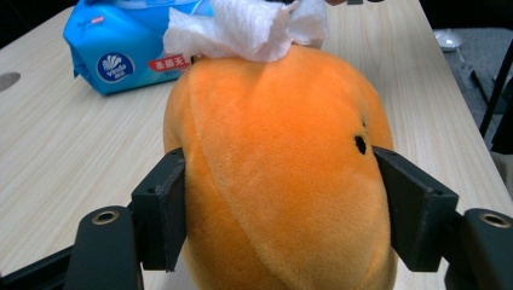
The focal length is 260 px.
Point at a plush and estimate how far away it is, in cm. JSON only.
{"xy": [276, 123], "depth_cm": 8.0}
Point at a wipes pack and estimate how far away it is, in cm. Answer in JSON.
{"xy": [114, 29], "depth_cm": 24.3}
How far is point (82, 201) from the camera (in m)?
0.196
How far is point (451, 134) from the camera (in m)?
0.200
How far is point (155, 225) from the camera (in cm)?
6.7
